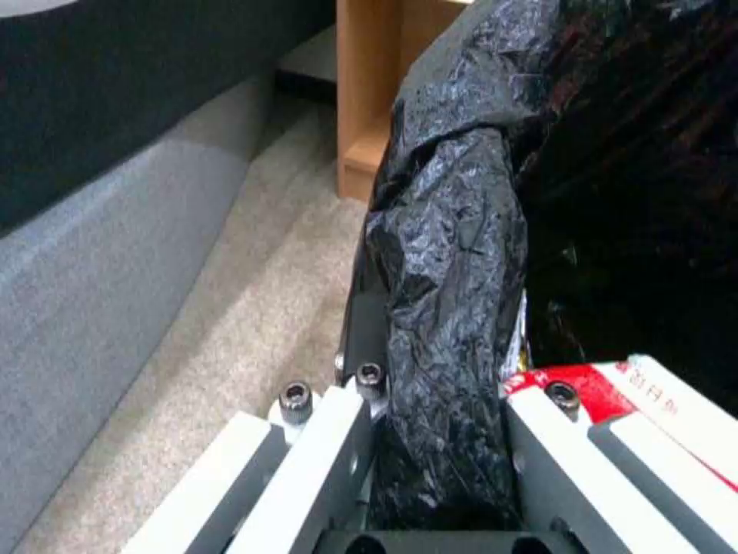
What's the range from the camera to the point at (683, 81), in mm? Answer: 150 mm
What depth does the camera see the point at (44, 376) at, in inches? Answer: 13.0 in
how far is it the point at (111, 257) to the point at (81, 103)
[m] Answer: 0.119 m
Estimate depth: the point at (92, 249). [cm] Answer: 36.4 cm
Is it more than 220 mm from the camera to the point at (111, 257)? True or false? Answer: true
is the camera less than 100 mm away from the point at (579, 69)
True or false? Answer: false
